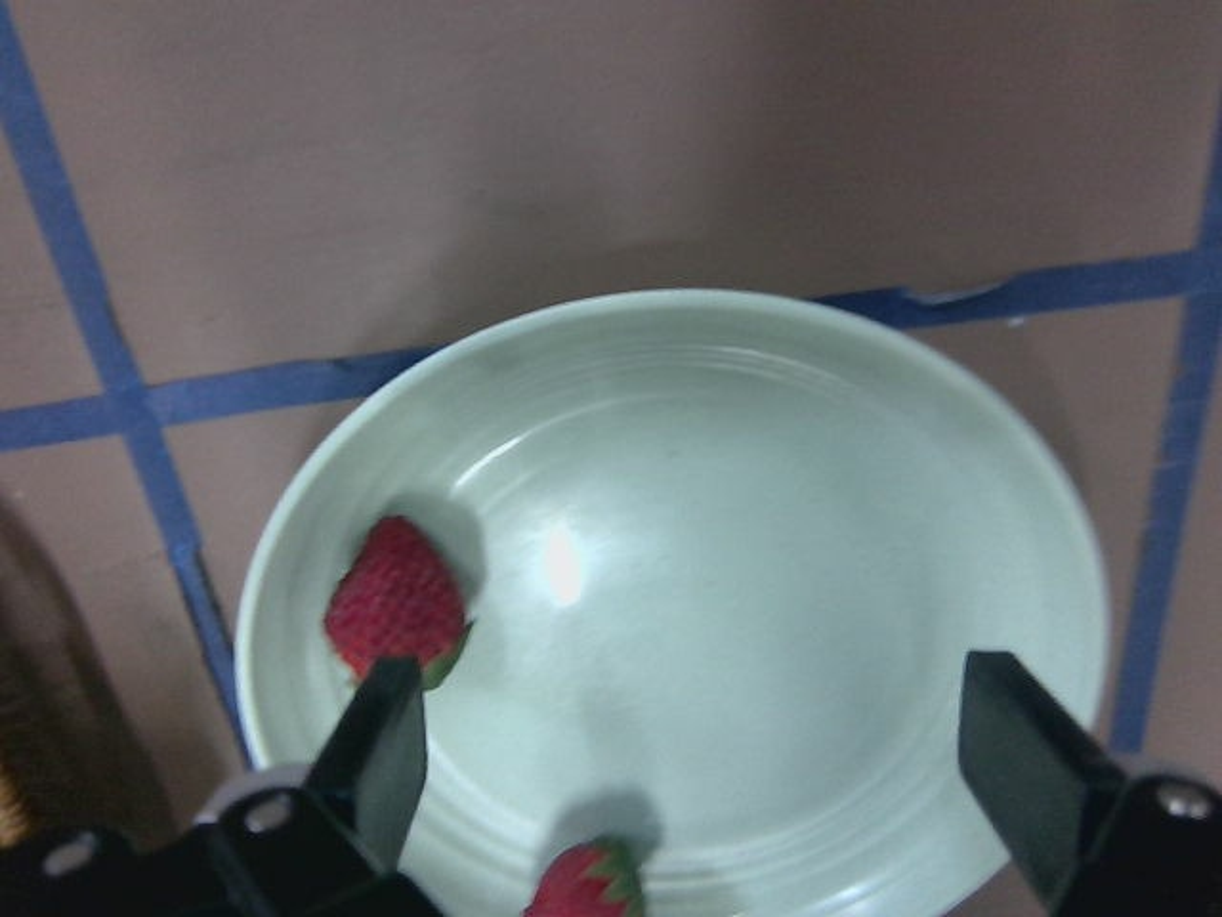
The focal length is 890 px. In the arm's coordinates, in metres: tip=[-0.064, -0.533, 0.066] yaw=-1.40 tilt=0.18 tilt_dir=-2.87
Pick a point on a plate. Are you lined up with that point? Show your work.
Plate: at (736, 520)
Going straight down, the gripper lands at: (675, 537)
Gap right in the picture ~ 0.014 m
Gap up in the picture ~ 0.004 m
Picture right, in the arm's axes = (cos(yaw), sin(yaw)) = (cos(-1.40), sin(-1.40)) = (0.170, -0.985)
Picture up, in the arm's axes = (-sin(yaw), cos(yaw)) = (0.985, 0.170)
Move = gap right * picture right + gap up * picture up = 0.014 * (0.170, -0.985) + 0.004 * (0.985, 0.170) = (0.006, -0.013) m
Goal = tip + move = (-0.064, -0.533) + (0.006, -0.013) = (-0.058, -0.546) m
Distance to move = sqrt(0.006**2 + (-0.013)**2) = 0.014 m
Lined up (within 0.02 m)? 0.014 < 0.02, so yes
